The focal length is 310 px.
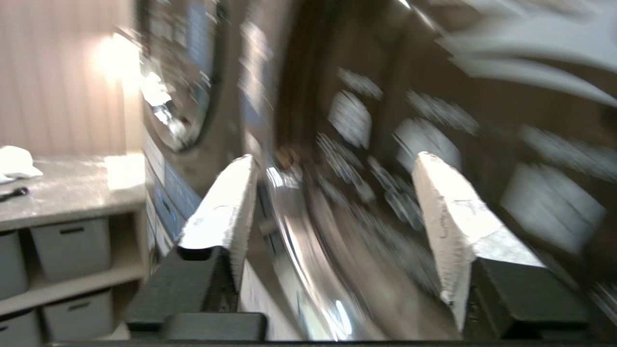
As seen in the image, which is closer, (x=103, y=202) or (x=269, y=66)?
(x=269, y=66)

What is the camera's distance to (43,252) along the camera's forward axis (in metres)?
1.22

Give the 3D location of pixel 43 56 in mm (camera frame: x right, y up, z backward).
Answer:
(-1061, 465, -1252)

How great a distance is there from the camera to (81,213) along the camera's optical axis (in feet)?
3.69

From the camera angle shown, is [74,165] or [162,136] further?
[74,165]

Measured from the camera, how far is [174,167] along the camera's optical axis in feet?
2.45

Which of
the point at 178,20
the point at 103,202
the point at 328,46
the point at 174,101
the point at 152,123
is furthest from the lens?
the point at 103,202

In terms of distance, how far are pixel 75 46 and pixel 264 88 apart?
140.9cm

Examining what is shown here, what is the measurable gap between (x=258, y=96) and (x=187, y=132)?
1.242 ft

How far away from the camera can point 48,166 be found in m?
1.32

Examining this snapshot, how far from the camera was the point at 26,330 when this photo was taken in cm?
129.0

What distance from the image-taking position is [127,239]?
1.58 m

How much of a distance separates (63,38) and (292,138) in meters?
1.43

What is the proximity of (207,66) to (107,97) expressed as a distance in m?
1.18

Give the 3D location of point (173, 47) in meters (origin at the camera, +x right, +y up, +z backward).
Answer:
(-0.283, 0.261, -0.655)

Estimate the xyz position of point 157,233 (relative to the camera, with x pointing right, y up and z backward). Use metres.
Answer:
(-0.491, -0.197, -1.015)

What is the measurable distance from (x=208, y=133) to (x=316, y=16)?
1.201 feet

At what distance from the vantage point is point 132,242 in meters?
1.57

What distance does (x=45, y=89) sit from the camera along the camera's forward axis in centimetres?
129.7

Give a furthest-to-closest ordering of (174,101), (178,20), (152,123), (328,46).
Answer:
(152,123) > (174,101) > (178,20) > (328,46)

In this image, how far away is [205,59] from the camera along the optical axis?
0.53m

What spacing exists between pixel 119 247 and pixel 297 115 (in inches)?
62.01
